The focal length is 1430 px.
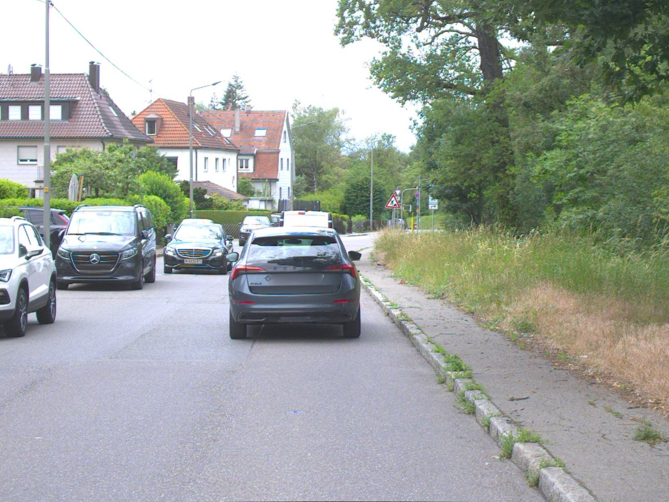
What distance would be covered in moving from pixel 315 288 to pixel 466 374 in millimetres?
4319

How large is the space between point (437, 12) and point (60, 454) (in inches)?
1463

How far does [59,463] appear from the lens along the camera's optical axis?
376 inches

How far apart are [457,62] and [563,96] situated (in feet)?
30.9

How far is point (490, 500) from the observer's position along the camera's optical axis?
27.5ft

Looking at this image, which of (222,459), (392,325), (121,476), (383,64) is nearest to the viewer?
(121,476)

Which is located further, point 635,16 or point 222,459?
point 635,16

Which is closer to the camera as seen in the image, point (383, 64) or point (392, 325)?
point (392, 325)

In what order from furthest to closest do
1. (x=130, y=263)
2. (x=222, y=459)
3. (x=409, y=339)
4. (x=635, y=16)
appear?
1. (x=130, y=263)
2. (x=409, y=339)
3. (x=635, y=16)
4. (x=222, y=459)

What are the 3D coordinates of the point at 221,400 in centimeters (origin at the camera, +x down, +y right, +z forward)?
(134, -101, 1291)

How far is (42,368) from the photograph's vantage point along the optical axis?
621 inches

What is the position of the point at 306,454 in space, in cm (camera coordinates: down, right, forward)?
(142, -20, 1009)

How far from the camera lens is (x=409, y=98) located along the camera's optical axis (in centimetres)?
4942

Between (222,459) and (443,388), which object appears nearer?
(222,459)

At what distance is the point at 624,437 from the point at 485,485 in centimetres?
162

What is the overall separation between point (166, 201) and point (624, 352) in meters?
50.0

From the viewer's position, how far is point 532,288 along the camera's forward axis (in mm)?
21266

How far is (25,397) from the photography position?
13.2m

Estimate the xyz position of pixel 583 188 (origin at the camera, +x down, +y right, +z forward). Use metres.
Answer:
(-1.54, 6.18, 35.62)

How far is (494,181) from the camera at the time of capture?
50558 mm

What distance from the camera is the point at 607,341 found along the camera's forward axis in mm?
15786

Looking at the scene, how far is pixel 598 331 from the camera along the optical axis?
1621 cm

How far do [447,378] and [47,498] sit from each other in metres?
7.25
